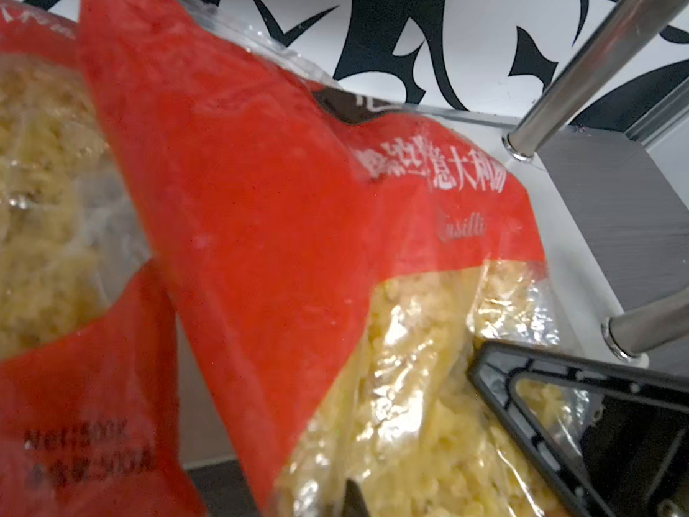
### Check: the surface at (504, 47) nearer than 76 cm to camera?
Yep.

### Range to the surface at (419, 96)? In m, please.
Maybe 0.499 m.

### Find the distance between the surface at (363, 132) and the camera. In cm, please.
13.8 cm from the camera.

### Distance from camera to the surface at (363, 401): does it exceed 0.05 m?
Yep.

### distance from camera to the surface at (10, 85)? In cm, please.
About 13.0 cm.

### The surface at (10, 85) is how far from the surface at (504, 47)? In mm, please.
Just about 486 mm.

